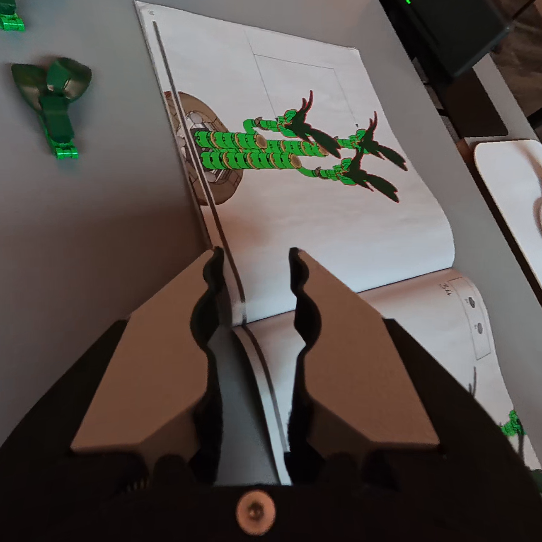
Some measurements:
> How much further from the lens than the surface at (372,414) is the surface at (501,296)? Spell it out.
One hundred ninety-three millimetres
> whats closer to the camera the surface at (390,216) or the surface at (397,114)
The surface at (390,216)
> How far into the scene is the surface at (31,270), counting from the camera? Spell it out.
One hundred twenty-five millimetres
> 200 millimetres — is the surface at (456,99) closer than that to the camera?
No
